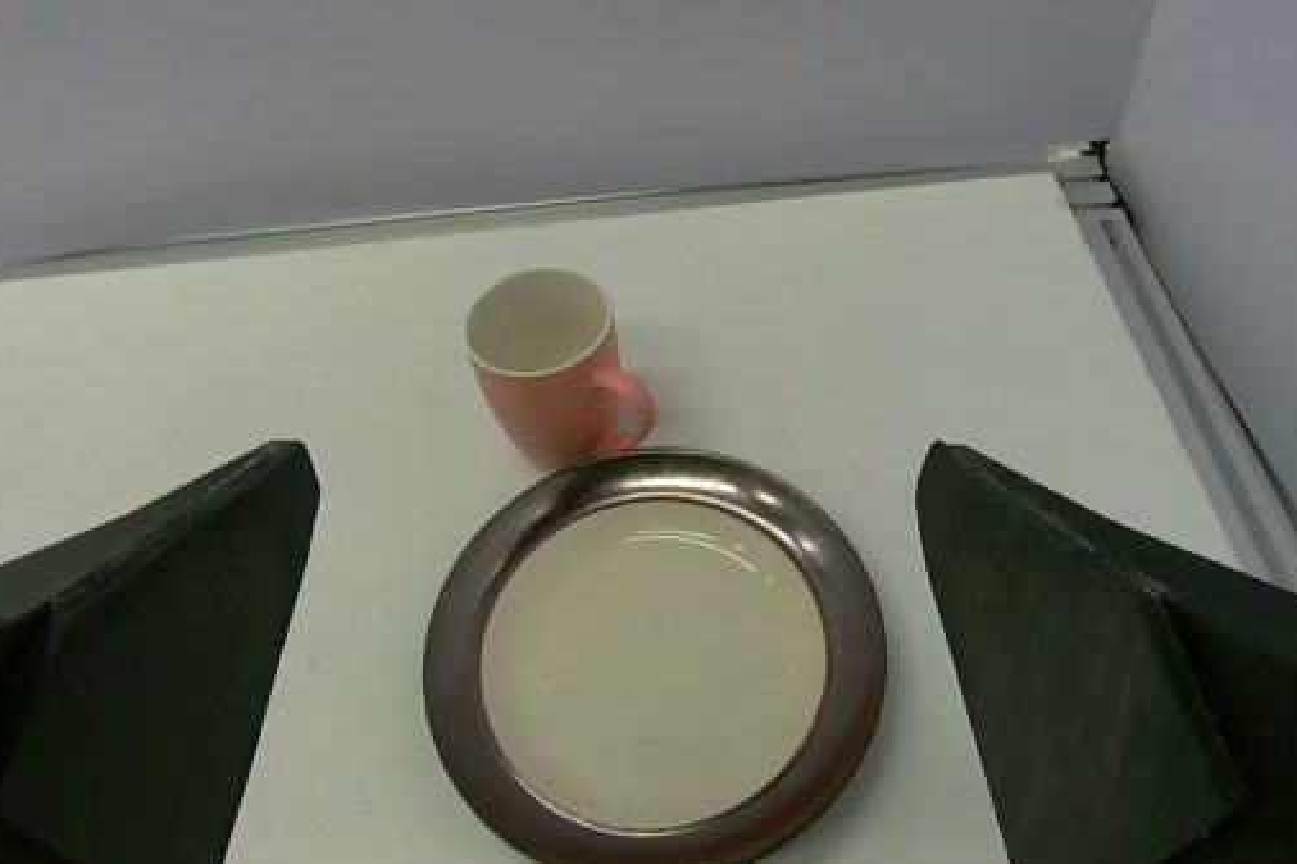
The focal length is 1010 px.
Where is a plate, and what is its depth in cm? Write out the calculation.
Location: (654, 647)
Edges: (432, 723), (877, 612)
Apparent span = √((877 - 432)² + (723 - 612)²) = 459 px
Real span ≈ 21.9 cm
Distance = focal length · real span / apparent span = 1010 · 21.9 / 459 = 48.2 cm
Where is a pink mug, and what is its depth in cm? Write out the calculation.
Location: (542, 332)
Edges: (515, 278), (592, 452)
Apparent span = √((592 - 515)² + (452 - 278)²) = 190 px
Real span ≈ 10.8 cm
Distance = focal length · real span / apparent span = 1010 · 10.8 / 190 = 57.4 cm
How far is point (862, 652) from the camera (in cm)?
47.2
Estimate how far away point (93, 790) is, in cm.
8.9
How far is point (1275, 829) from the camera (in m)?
0.07
